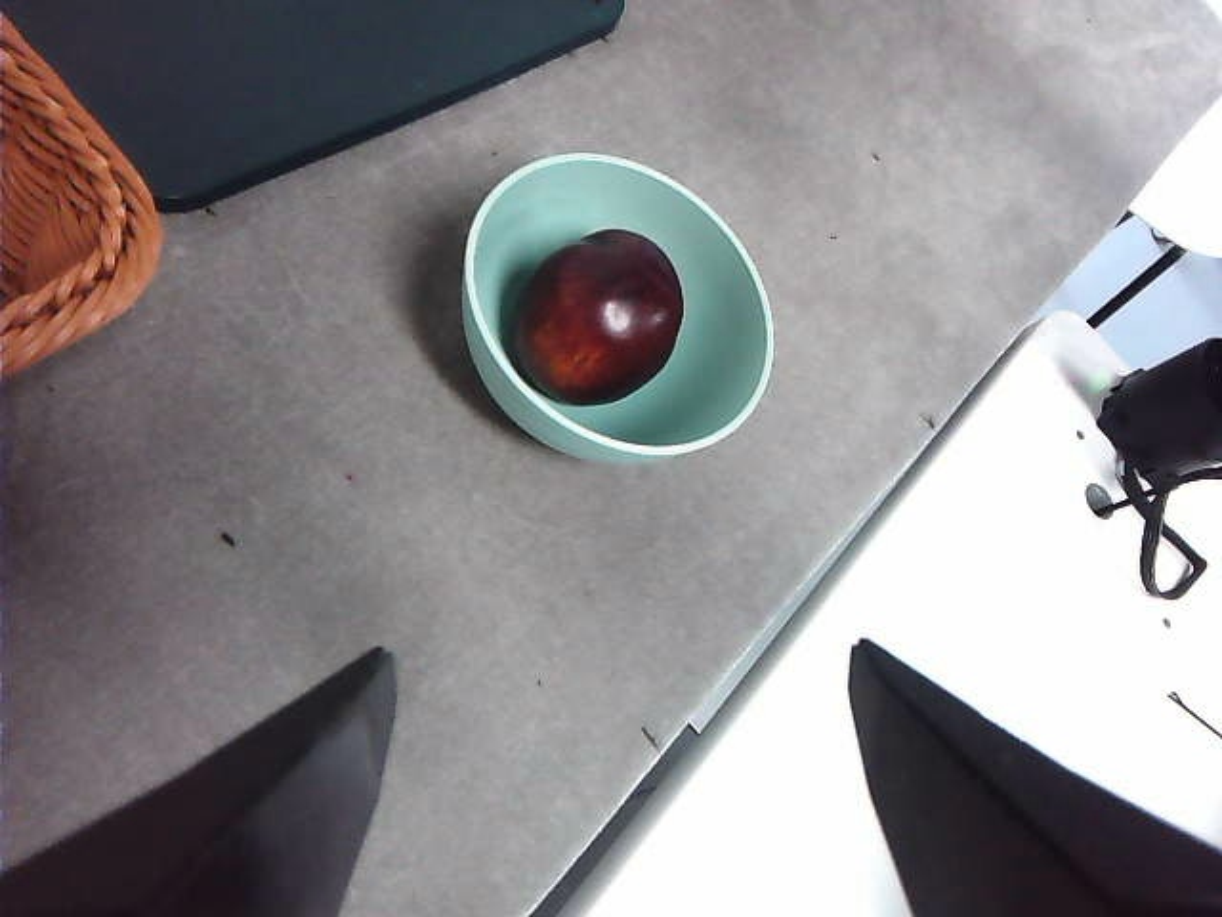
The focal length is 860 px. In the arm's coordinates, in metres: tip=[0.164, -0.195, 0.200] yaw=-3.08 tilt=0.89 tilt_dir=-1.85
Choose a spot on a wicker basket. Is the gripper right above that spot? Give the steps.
Wicker basket: pixel (79, 218)
Going straight down, the gripper lands at: (416, 794)
Error right in the image ≈ -0.118 m
Error up in the image ≈ 0.140 m
Image right, in the arm's axes = (cos(yaw), sin(yaw)) = (cos(-3.08), sin(-3.08)) = (-0.998, -0.062)
Image up, in the arm's axes = (-sin(yaw), cos(yaw)) = (0.062, -0.998)
Move = error right × image right + error up × image up = -0.118 × (-0.998, -0.062) + 0.140 × (0.062, -0.998) = (0.126, -0.132) m
New position = tip + move = (0.164, -0.195) + (0.126, -0.132) = (0.290, -0.327) m
Distance to move = √(0.126² + (-0.132)²) = 0.182 m
Lined up (within 0.02 m)? 0.182 ≥ 0.02, so no
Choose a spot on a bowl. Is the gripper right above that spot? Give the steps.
Bowl: pixel (558, 199)
Going straight down, the gripper lands at: (416, 794)
Error right in the image ≈ 0.025 m
Error up in the image ≈ 0.211 m
Image right, in the arm's axes = (cos(yaw), sin(yaw)) = (cos(-3.08), sin(-3.08)) = (-0.998, -0.062)
Image up, in the arm's axes = (-sin(yaw), cos(yaw)) = (0.062, -0.998)
Move = error right × image right + error up × image up = 0.025 × (-0.998, -0.062) + 0.211 × (0.062, -0.998) = (-0.012, -0.212) m
New position = tip + move = (0.164, -0.195) + (-0.012, -0.212) = (0.152, -0.407) m
Distance to move = √((-0.012)² + (-0.212)²) = 0.212 m
Lined up (within 0.02 m)? 0.212 ≥ 0.02, so no
